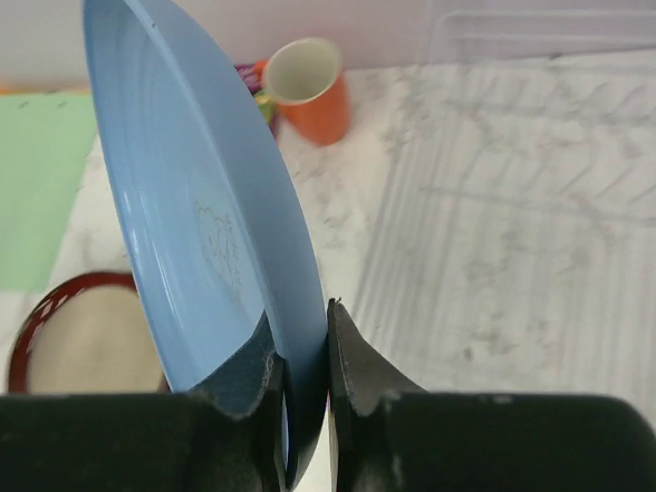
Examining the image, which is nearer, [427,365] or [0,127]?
[427,365]

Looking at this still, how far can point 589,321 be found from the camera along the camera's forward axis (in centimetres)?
40.5

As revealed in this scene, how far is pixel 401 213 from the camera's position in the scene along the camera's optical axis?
484 mm

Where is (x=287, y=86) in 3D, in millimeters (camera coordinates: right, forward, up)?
(-46, 488, 178)

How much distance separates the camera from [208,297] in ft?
0.717

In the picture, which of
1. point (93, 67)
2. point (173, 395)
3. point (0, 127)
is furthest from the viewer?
point (0, 127)

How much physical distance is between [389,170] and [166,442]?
1.606ft

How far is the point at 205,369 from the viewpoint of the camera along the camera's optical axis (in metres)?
0.228

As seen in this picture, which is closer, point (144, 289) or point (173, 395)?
point (173, 395)

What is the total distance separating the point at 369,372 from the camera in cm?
8.7

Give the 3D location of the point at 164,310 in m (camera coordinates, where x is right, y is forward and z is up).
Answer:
(-0.095, 0.249, -0.037)

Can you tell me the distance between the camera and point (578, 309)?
0.411m

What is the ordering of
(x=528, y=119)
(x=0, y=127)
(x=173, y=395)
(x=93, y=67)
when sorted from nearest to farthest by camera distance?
(x=173, y=395)
(x=93, y=67)
(x=528, y=119)
(x=0, y=127)

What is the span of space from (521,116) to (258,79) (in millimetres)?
321

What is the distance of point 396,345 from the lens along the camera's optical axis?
43.8cm

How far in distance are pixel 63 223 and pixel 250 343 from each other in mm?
607

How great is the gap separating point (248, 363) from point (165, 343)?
0.180 meters

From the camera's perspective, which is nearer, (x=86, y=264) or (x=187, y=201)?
(x=187, y=201)

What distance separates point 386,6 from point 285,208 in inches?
17.33

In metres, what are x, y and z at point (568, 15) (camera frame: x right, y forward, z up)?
(0.245, 0.450, 0.236)

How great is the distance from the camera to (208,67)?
112 mm

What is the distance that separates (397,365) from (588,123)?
1.066 feet

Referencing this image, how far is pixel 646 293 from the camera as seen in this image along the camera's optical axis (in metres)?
0.402
